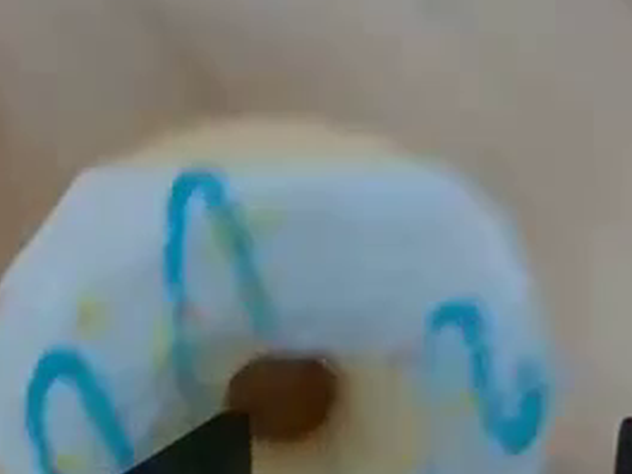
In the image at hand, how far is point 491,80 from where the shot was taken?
13.0 centimetres

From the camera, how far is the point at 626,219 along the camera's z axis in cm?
13.7

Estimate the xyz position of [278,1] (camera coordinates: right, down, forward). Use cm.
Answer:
(-0.5, -3.6, 12.4)

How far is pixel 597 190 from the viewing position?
136 mm

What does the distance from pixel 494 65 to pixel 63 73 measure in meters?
0.068

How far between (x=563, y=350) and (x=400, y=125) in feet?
0.170

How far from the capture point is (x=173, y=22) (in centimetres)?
12.3

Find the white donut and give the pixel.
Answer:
(269, 468)

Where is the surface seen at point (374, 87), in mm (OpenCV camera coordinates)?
(10, -24, 128)

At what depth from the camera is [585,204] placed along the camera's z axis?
136 millimetres

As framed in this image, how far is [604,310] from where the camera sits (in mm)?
140

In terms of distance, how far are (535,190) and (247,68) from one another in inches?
2.06

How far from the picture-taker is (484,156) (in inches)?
5.21

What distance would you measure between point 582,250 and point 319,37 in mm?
59

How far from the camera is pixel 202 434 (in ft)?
0.315
